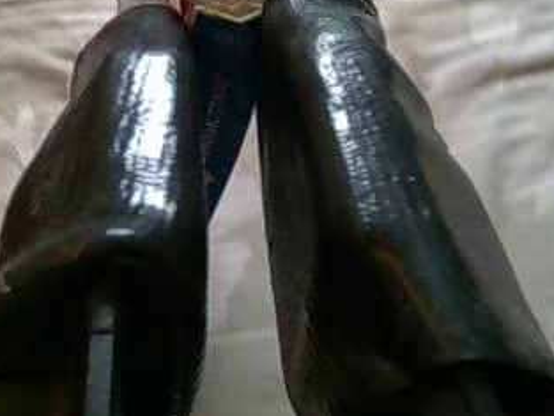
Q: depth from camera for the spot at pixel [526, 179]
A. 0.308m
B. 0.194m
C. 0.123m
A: A
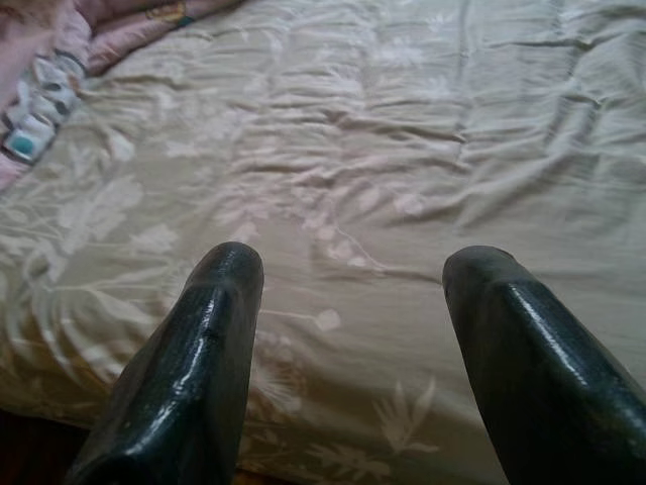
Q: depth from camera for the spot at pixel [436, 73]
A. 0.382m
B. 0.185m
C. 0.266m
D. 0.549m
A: D
